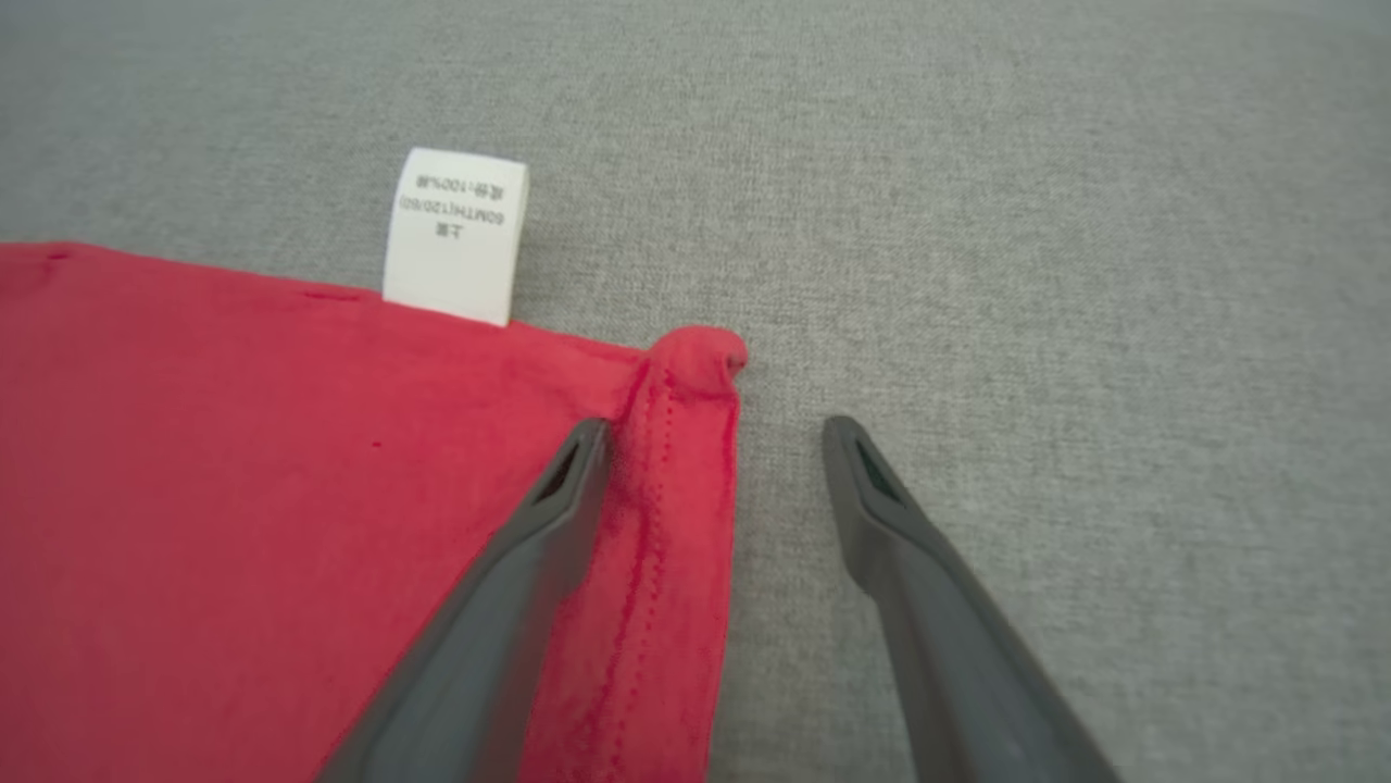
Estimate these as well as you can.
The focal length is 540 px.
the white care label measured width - 1.0 inches.
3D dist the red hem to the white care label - 2.5 inches.
